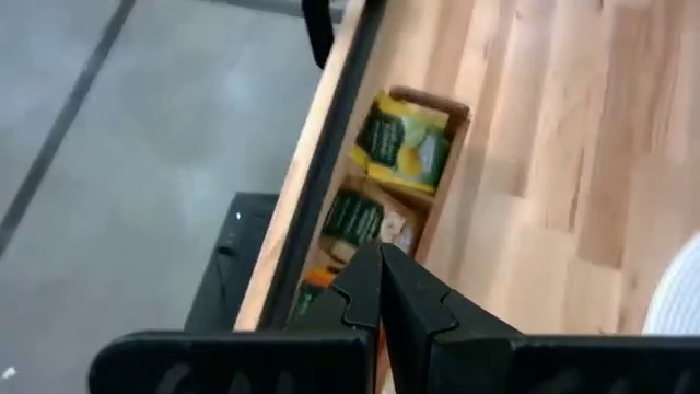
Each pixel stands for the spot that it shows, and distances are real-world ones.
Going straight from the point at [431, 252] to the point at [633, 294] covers 17 cm.
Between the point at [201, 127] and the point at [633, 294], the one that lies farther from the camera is the point at [201, 127].
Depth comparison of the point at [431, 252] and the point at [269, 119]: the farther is the point at [269, 119].
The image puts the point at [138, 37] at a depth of 151 cm.
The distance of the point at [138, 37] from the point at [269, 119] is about 75 cm.
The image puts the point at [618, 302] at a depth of 30 cm.
